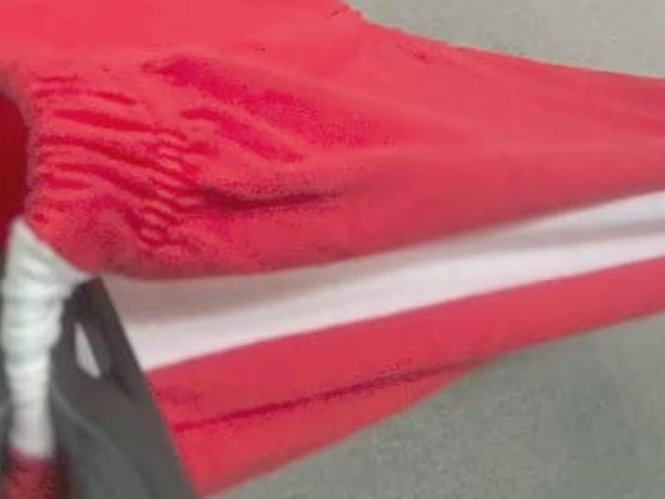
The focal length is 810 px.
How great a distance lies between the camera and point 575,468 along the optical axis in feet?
1.03

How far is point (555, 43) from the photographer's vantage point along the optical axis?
447mm

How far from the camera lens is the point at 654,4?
22.53 inches

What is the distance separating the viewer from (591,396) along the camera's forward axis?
1.103 feet

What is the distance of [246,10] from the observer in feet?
0.92

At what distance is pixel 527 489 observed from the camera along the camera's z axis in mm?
294

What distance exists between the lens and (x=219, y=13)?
0.27 m

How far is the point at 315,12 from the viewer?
0.981 feet
